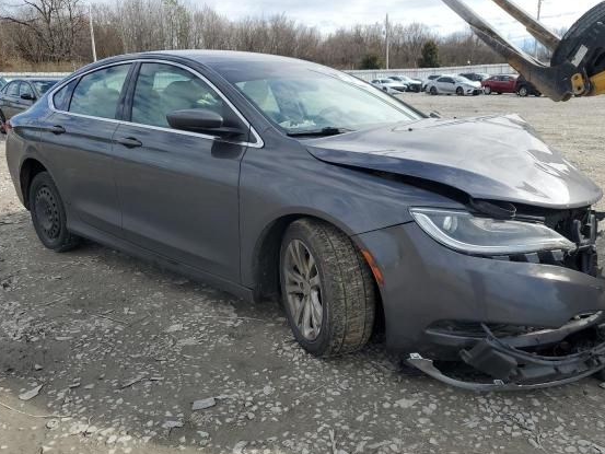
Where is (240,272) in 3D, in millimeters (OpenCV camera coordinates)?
(-357, 264, 3362)

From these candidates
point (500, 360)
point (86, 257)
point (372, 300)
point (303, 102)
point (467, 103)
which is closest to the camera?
point (500, 360)

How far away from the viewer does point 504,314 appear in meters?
2.41

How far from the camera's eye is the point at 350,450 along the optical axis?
243 centimetres

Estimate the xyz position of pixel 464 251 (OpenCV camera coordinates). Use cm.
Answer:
(68, 10, 245)

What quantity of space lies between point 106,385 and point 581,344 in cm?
234

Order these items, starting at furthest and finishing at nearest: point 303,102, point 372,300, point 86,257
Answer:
point 86,257, point 303,102, point 372,300

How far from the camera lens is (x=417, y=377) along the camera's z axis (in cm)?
292

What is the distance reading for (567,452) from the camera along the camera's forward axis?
2.35 metres

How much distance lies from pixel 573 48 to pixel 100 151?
337 cm

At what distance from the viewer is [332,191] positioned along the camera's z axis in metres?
2.83

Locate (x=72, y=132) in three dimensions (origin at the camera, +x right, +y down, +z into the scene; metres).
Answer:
(-1.76, -0.72, 4.56)

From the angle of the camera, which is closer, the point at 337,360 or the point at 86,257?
the point at 337,360

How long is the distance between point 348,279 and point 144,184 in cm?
173

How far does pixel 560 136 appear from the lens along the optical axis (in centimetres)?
1300

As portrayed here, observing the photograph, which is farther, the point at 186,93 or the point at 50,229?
the point at 50,229

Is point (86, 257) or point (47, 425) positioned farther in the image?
point (86, 257)

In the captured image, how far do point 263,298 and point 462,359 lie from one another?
1282mm

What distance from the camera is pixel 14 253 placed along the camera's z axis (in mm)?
5261

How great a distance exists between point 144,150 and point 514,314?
2542mm

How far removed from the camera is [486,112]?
22182 millimetres

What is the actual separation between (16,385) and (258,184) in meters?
1.64

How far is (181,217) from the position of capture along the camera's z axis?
12.0 feet
